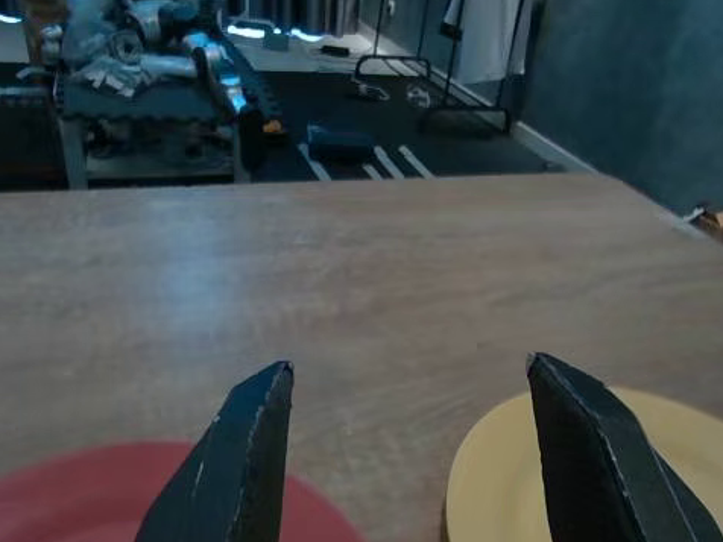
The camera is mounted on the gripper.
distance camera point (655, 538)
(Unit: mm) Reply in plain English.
67 millimetres, roughly.
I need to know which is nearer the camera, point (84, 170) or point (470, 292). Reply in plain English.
Point (470, 292) is closest.
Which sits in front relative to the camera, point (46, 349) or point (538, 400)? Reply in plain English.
It looks like point (538, 400) is nearer.
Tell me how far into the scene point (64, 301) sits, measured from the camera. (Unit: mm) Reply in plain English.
Roughly 373 millimetres from the viewpoint.
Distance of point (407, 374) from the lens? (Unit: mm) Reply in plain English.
It's 363 millimetres away.
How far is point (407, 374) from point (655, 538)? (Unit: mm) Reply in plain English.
Estimated: 298 millimetres.
